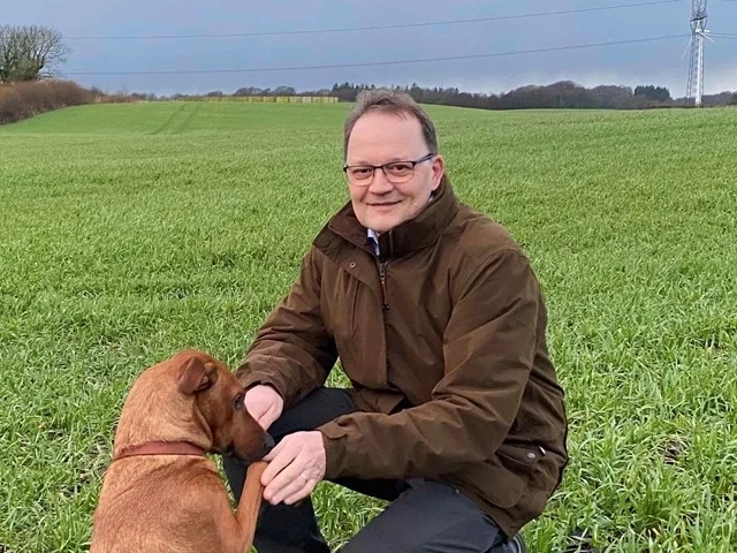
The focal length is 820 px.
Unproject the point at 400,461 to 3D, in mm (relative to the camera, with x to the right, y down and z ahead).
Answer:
(96, 562, 2481)

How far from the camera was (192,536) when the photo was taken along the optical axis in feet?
8.29

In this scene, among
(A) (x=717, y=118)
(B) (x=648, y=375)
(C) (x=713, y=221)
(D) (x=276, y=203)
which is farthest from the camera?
(A) (x=717, y=118)

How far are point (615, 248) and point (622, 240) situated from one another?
0.52 meters

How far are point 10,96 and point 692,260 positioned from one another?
5729 cm

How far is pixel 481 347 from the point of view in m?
2.56

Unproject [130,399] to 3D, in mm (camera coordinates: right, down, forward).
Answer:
(-777, 401, 2681)

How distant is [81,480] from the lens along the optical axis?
4.22m

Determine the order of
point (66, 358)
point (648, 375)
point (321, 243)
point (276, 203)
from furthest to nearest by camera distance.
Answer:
point (276, 203)
point (66, 358)
point (648, 375)
point (321, 243)

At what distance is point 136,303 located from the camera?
24.6 ft

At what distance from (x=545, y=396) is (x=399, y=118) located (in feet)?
3.58

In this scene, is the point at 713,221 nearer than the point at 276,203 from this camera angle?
Yes

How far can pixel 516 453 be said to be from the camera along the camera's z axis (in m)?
2.75

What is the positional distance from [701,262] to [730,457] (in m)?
4.50

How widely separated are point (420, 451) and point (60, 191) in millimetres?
15548

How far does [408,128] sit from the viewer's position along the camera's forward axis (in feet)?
9.13

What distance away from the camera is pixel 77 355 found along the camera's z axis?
245 inches

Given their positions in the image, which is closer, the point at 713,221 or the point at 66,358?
the point at 66,358

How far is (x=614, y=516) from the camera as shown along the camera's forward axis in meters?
3.58

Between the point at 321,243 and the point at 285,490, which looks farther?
the point at 321,243

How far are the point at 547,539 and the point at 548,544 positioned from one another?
0.02 metres

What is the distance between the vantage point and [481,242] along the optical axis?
106 inches

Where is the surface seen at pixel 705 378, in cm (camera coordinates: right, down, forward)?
(199, 60, 480)
